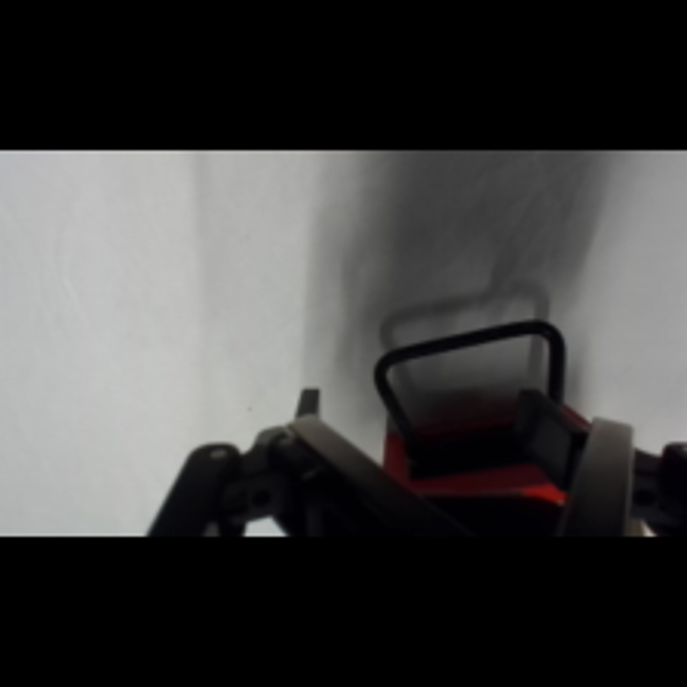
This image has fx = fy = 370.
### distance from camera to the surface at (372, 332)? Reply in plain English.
The surface at (372, 332) is at a depth of 24.4 cm.

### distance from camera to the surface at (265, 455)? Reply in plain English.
The surface at (265, 455) is at a depth of 10.8 cm.

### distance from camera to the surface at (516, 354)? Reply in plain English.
The surface at (516, 354) is at a depth of 23.9 cm.

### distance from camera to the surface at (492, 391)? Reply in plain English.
The surface at (492, 391) is at a depth of 24.7 cm.

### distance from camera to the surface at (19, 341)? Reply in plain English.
The surface at (19, 341) is at a depth of 27.3 cm.

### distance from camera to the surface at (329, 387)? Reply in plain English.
The surface at (329, 387) is at a depth of 25.7 cm.

